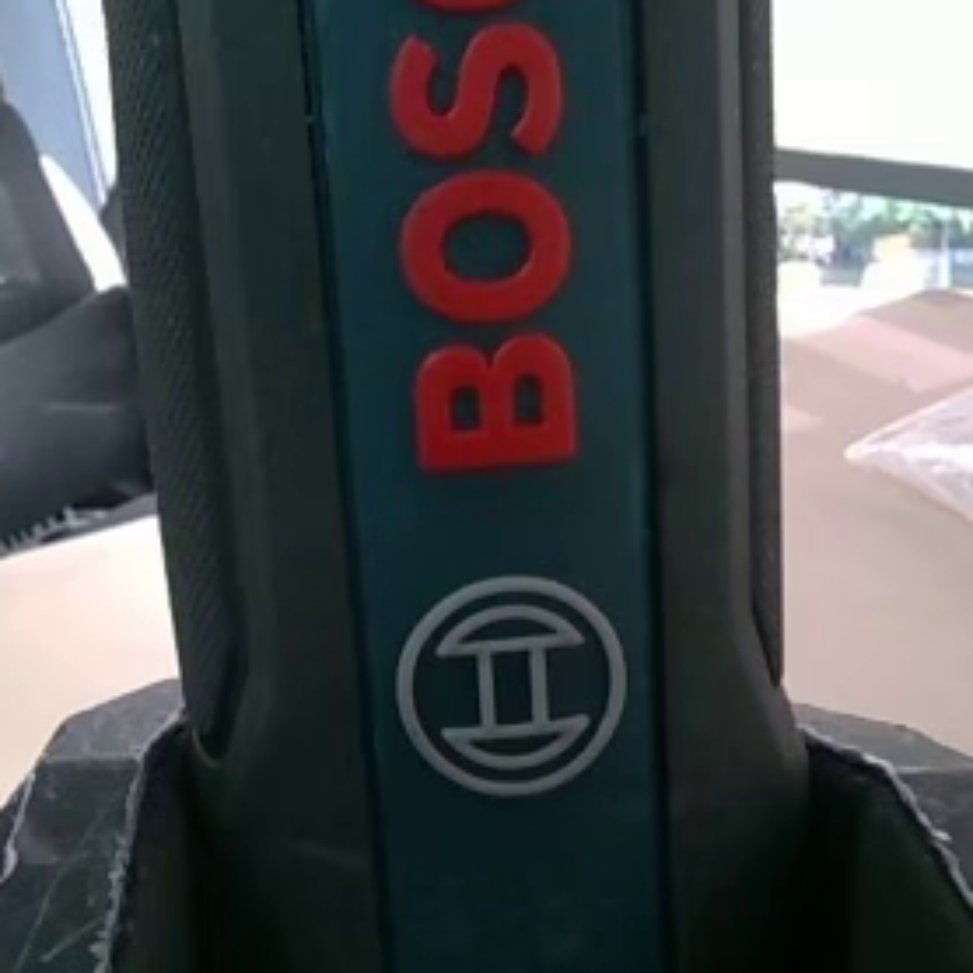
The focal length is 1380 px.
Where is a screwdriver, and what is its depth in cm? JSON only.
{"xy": [460, 442], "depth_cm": 6.7}
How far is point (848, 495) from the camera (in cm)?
62.4
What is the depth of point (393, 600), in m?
0.068
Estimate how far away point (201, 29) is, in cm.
6.4
